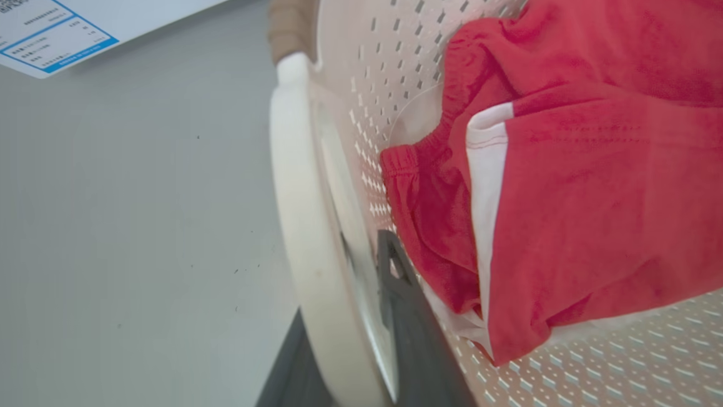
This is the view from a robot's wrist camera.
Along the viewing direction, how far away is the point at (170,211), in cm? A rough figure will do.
25 cm.
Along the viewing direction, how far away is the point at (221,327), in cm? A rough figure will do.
25 cm.
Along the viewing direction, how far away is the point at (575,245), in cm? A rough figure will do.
16 cm.
